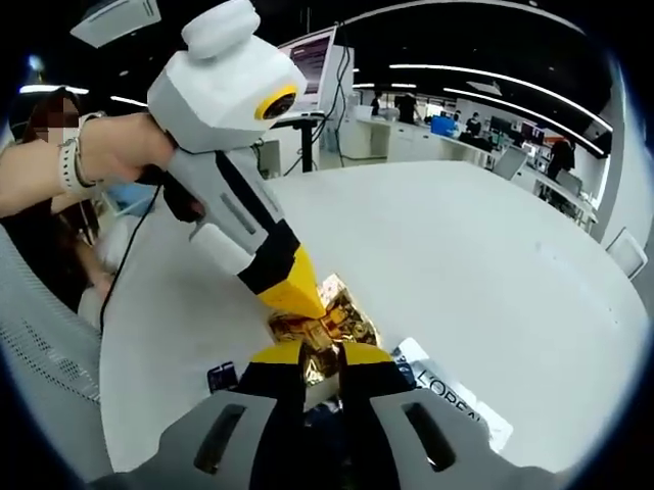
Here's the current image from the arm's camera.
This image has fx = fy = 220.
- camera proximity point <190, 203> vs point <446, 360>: point <190, 203>
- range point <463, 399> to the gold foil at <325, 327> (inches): 4.3
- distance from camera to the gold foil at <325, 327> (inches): 5.3
